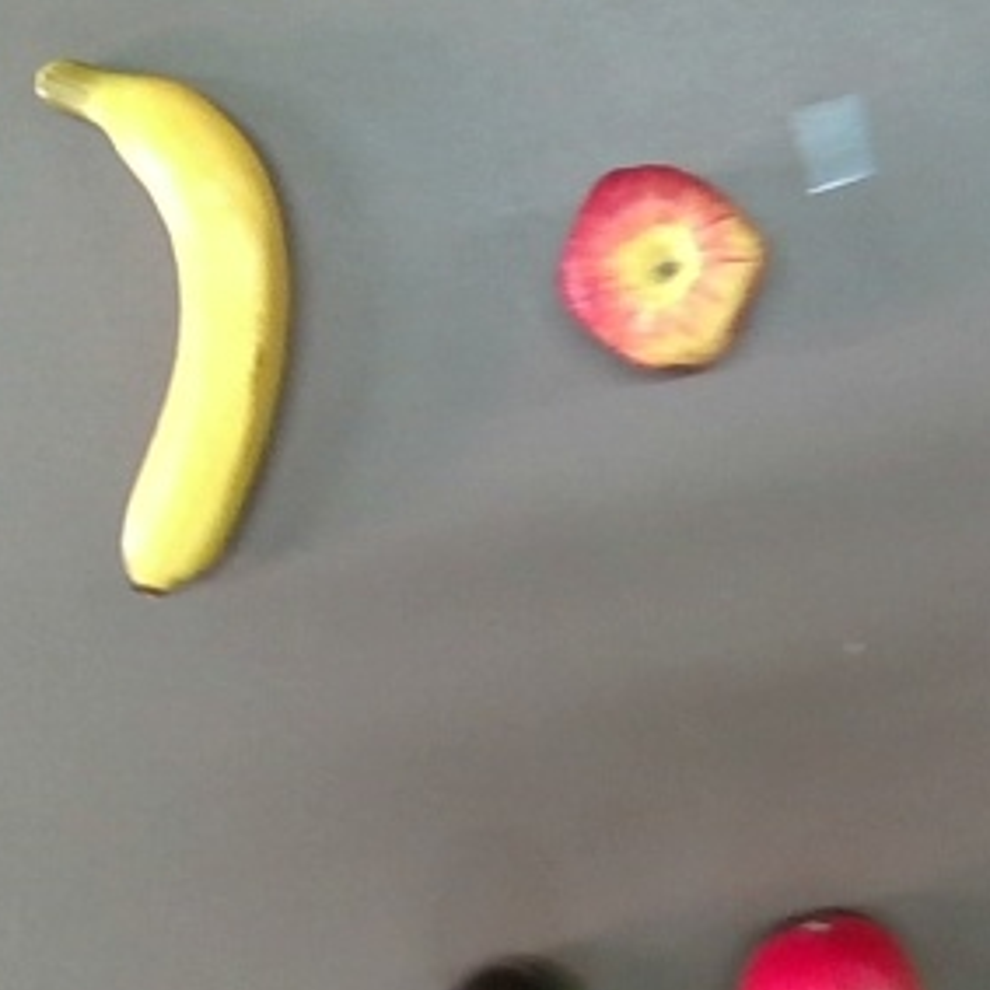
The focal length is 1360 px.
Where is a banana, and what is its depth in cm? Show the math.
Location: (197, 162)
Endpoints: (145, 76), (230, 533)
Span in the image = sqrt((230 - 145)^2 + (533 - 76)^2) = 465 px
Physical span ≈ 16.3 cm
Distance from the camera = focal length * physical span / span in the image = 1360 * 16.3 / 465 = 47.7 cm
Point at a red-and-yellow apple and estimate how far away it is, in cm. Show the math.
Location: (662, 257)
Endpoints: (623, 355), (695, 180)
Span in the image = sqrt((695 - 623)^2 + (355 - 180)^2) = 189 px
Physical span ≈ 6.1 cm
Distance from the camera = focal length * physical span / span in the image = 1360 * 6.1 / 189 = 43.9 cm
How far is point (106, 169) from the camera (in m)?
0.49
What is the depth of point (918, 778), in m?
0.56
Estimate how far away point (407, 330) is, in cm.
50.9
